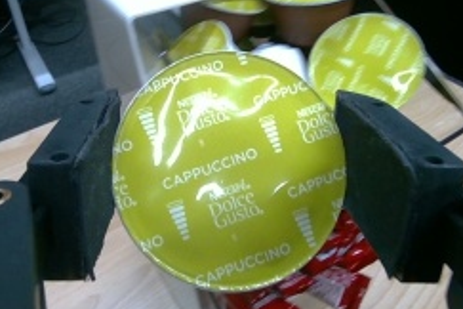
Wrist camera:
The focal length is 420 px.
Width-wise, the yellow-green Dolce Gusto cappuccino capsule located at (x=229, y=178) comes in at 0.049 m.
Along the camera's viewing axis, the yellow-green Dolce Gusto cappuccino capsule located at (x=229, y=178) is 0.083 m out.
